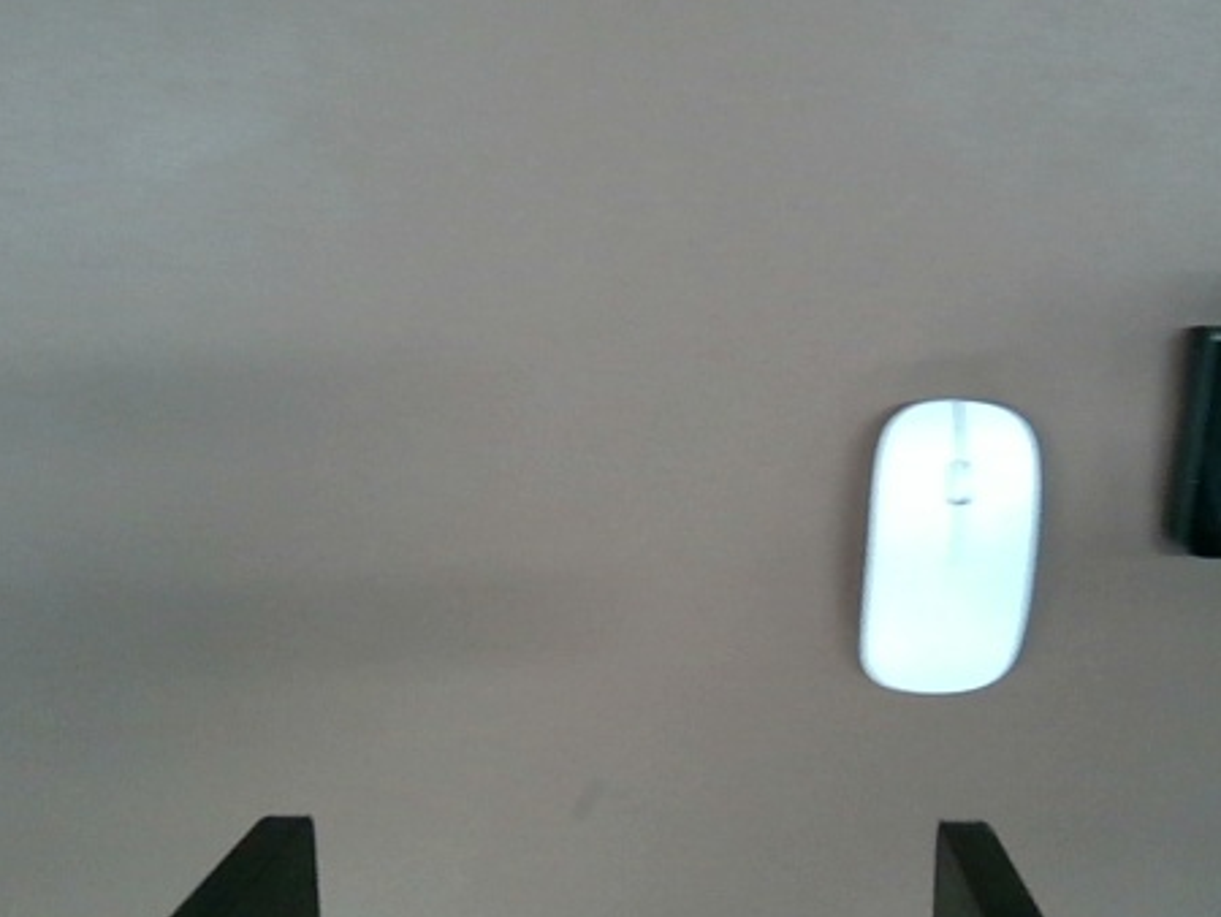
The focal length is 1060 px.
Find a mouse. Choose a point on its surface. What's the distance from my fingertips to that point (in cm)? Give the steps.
Where the fingertips would meet: at (626, 878), depth ~ 16.4 cm
Mouse: at (951, 543), depth ~ 37.0 cm
Forward = object depth - fingertip depth = 37.0 - 16.4 = 20.6 cm
Right of the fingertips ~ 10.1 cm
Down from the fingertips ~ -4.0 cm
Distance = sqrt(forward**2 + right**2 + down**2) = sqrt(20.6**2 + 10.1**2 + (-4.0)**2) = 23.3 cm
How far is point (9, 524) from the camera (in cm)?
40.0
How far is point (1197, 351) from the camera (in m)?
0.366
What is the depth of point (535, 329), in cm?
37.7
